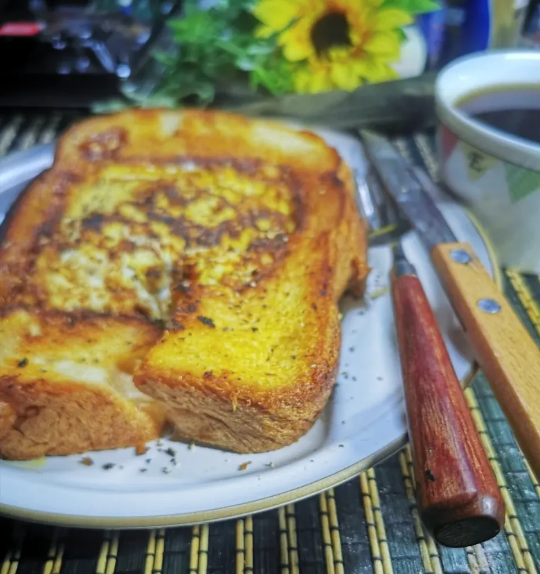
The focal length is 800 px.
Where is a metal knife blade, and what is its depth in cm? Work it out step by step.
Position in the image: (407, 191)
Edges: (365, 130), (443, 242)
Apparent span = √((443 − 365)² + (242 − 130)²) = 136 px
True span ≈ 5.8 cm
Distance = focal length × true span ÷ apparent span = 800 × 5.8 ÷ 136 = 34.1 cm
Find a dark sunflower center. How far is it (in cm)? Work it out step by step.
Position in the image: (330, 32)
Edges: (315, 50), (346, 16)
Apparent span = √((346 − 315)² + (50 − 16)²) = 46 px
True span ≈ 2.4 cm
Distance = focal length × true span ÷ apparent span = 800 × 2.4 ÷ 46 = 41.7 cm
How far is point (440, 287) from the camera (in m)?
0.309
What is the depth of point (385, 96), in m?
0.407
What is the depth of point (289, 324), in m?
0.290
